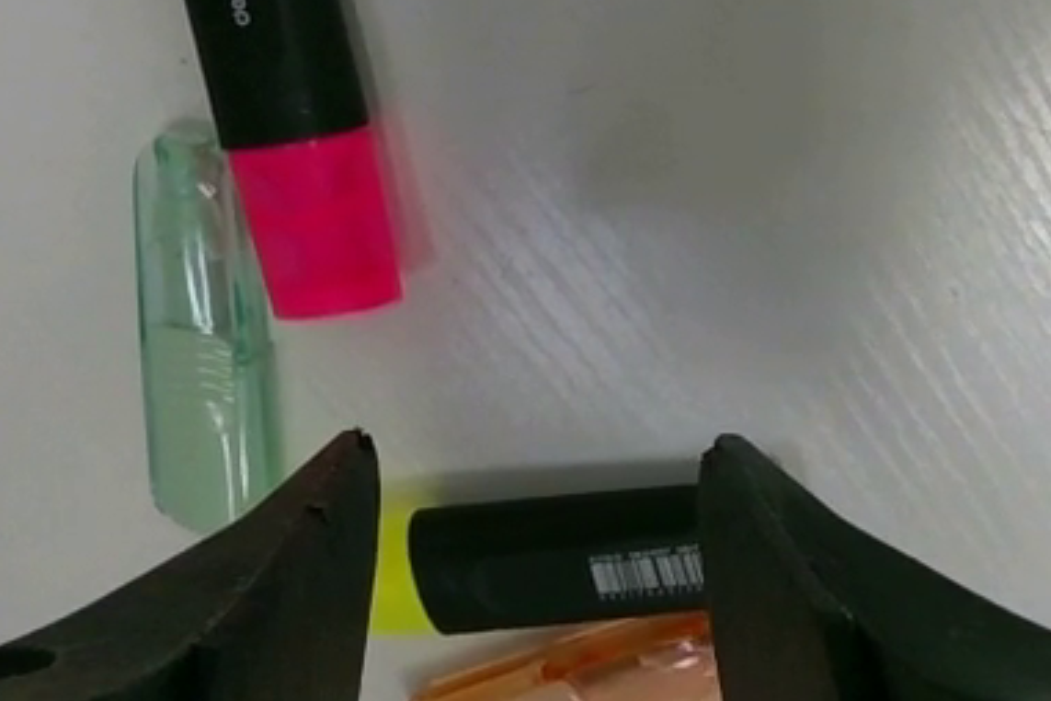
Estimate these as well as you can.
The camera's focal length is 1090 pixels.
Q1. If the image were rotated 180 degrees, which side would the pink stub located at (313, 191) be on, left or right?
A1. right

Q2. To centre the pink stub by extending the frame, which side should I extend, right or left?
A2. left

